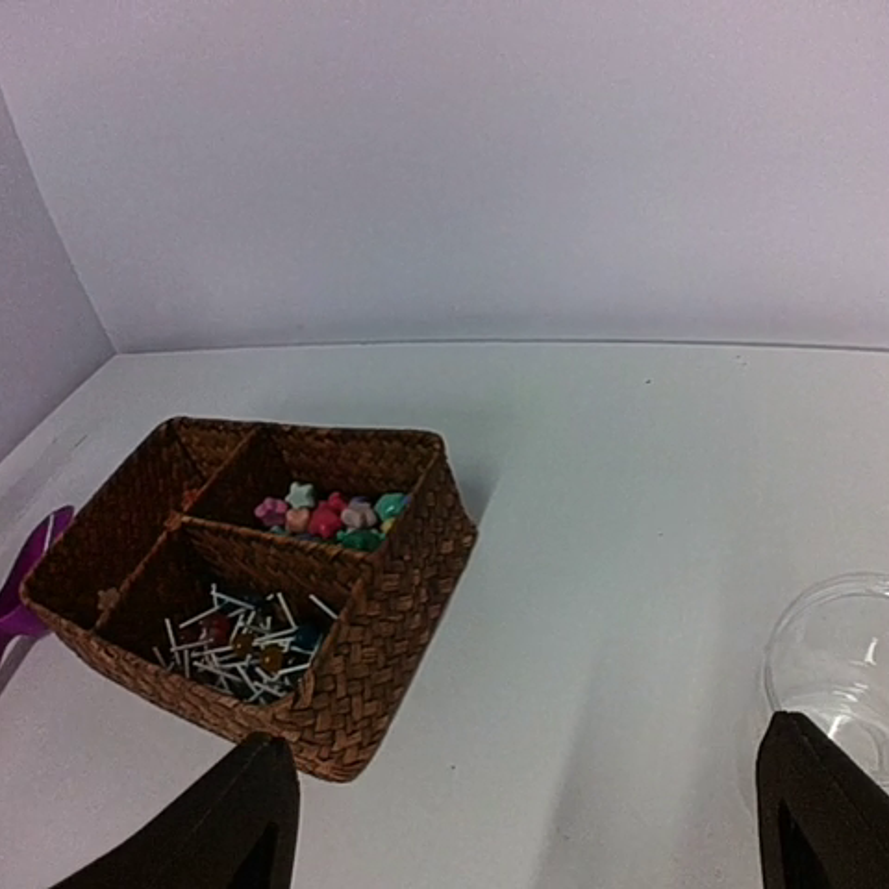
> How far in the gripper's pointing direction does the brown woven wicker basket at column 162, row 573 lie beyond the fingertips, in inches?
Approx. 8 inches.
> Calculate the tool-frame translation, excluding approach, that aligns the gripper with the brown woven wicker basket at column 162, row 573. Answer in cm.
Left 21 centimeters and down 13 centimeters.
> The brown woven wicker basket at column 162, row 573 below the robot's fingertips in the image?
No.
